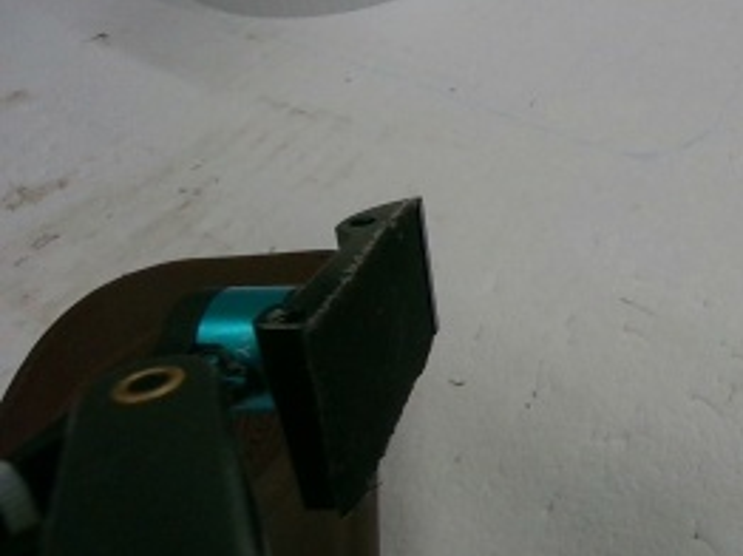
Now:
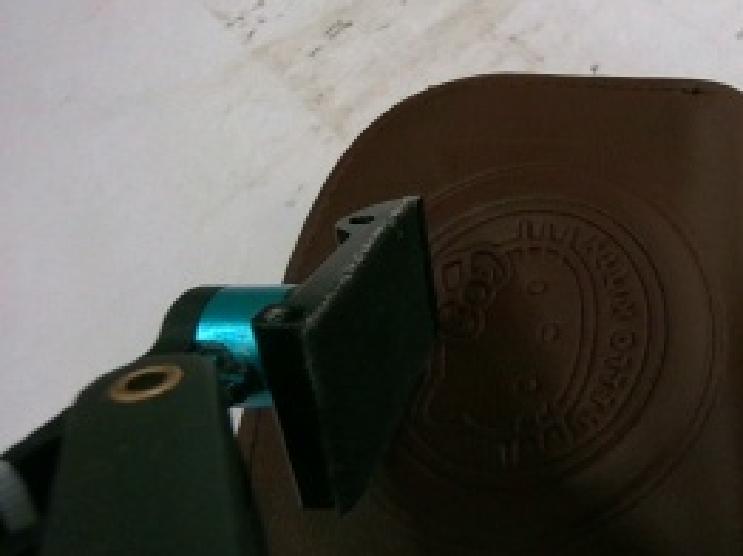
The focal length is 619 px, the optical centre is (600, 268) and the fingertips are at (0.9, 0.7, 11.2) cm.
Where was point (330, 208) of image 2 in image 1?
[35, 370]
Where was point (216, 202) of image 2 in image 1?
out of view
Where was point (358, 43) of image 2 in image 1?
[65, 251]
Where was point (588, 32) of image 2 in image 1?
[267, 225]
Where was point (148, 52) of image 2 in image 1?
out of view
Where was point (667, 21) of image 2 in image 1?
[326, 212]
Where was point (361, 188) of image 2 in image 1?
[70, 350]
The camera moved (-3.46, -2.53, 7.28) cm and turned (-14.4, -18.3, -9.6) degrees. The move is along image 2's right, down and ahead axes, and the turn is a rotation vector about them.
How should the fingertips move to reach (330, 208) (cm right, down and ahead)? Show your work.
In image 1: (35, 370)
Lens distortion: small
Corrected for the turn = (35, 370) rotated by (14.4, 18.3, 9.6) degrees = (325, 145)
Shift in y = 145 − 208 = -63 px
Pixels from centre = 145 − 268 = -123 px
Depth = (focal length × move down − pixels from centre × move ahead) ÷ shift = (619 × (-2.53) − (-123) × 7.28) ÷ (-63) = (-1566.07 − (-895.44)) ÷ (-63) = -670.63 ÷ (-63) = 10.6 cm
Right of the camera = (x − centre x) × depth ÷ focal length = (330 − 600) × 10.6 ÷ 619 = -4.6 cm
Down from the camera = (y − centre y) × depth ÷ focal length = (208 − 268) × 10.6 ÷ 619 = -1.0 cm
Offset = (right, down, depth) − fingertips = (-4.6, -1.0, 10.6) − (0.9, 0.7, 11.2) = (-5.5, -1.7, -0.6) cm
Between the fingers? no
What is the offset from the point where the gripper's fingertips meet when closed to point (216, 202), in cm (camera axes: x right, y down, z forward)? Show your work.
In image 1: out of view, so can't triangulate
Depth by eye ≈ 16.0 cm
Right of the camera = (x − centre x) × depth ÷ focal length = (216 − 600) × 16.0 ÷ 619 = -9.9 cm
Down from the camera = (y − centre y) × depth ÷ focal length = (202 − 268) × 16.0 ÷ 619 = -1.7 cm
Offset = (right, down, depth) − fingertips = (-9.9, -1.7, 16.0) − (0.9, 0.7, 11.2) = (-10.8, -2.4, 4.8) cm
Between the fingers? no
